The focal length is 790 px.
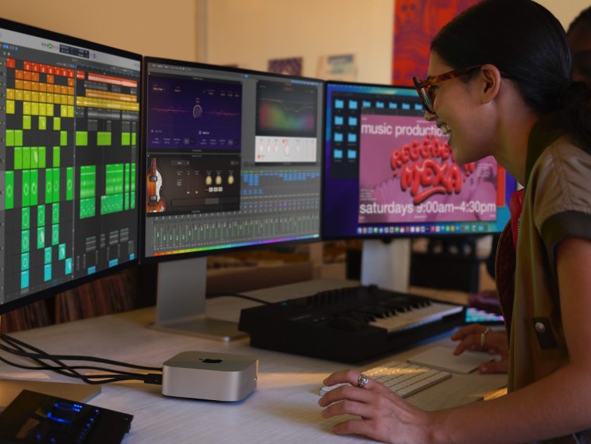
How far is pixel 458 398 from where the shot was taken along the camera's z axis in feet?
4.18

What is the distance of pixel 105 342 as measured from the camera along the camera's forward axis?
154 centimetres

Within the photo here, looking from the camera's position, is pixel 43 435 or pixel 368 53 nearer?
pixel 43 435

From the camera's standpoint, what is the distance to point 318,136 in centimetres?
186

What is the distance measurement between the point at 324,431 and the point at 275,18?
14.7 ft

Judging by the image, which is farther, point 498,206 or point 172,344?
point 498,206

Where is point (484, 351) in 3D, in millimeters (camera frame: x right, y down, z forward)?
(371, 253, 1552)

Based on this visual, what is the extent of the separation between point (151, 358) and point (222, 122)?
0.51 metres

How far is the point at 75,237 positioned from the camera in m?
1.25

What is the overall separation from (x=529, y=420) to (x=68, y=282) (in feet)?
2.33

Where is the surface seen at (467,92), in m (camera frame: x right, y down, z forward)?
(0.25, -0.19, 1.16)

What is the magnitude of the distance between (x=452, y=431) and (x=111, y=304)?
1.29 metres

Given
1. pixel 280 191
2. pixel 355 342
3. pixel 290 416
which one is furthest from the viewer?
pixel 280 191

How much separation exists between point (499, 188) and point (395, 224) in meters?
0.31

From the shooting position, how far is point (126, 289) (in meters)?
2.16

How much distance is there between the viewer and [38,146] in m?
1.12

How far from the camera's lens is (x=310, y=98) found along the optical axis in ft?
6.02

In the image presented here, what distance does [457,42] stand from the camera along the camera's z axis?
3.79 ft

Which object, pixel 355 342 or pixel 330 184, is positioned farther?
pixel 330 184

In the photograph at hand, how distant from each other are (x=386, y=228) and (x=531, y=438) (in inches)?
40.4

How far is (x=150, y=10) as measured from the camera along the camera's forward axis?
4.56 metres

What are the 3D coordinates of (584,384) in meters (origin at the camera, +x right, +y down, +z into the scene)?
(0.34, 0.19, 0.93)

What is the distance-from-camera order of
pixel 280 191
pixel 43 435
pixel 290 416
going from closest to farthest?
pixel 43 435 → pixel 290 416 → pixel 280 191
